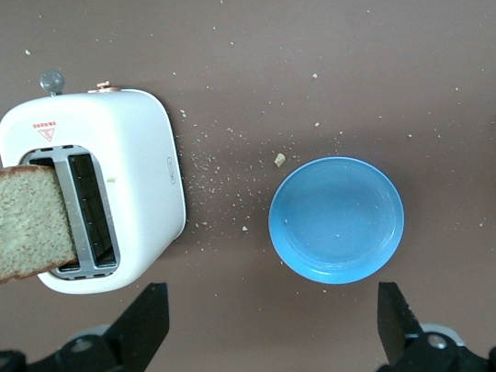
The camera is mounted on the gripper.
<question>To reach the bread slice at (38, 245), which way would the blue plate at (335, 211) need to slide across the image, right or left? Return JSON.</question>
<answer>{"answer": "left"}</answer>
<question>Compared with the toaster, is the blue plate at (335, 211) further right or left in the photo? Return JSON.</question>
<answer>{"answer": "right"}</answer>
<question>If you start at the blue plate at (335, 211) and move toward the toaster in the picture, do you go down or up? Return JSON.</question>
<answer>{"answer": "up"}</answer>
<question>Is the blue plate at (335, 211) narrow enough for fingers limited to a 40 cm opening? Return JSON.</question>
<answer>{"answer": true}</answer>
<question>With respect to the image's vertical axis, is the toaster displaced down or up from the bread slice? Return JSON.</question>
<answer>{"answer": "up"}</answer>
<question>To get to the blue plate at (335, 211), which way along the depth axis does the toaster move, closer to the camera or farther from it? Return JSON.</question>
<answer>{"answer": "farther"}</answer>
<question>Does sliding the blue plate at (335, 211) across to the bread slice bring it closer to the camera or take it farther from the camera? Return JSON.</question>
<answer>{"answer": "closer"}</answer>
